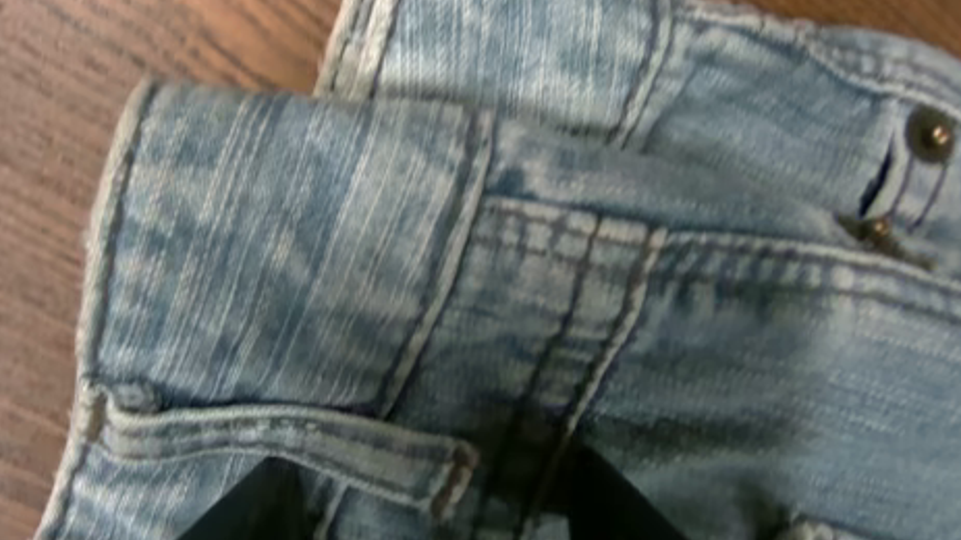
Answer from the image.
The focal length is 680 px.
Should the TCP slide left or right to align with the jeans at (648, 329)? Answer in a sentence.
In the photo, the jeans at (648, 329) is found to the right of the gripper.

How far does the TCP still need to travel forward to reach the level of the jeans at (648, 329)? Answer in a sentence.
The gripper's remaining advance to be level with the jeans at (648, 329) is 1.2 centimetres.

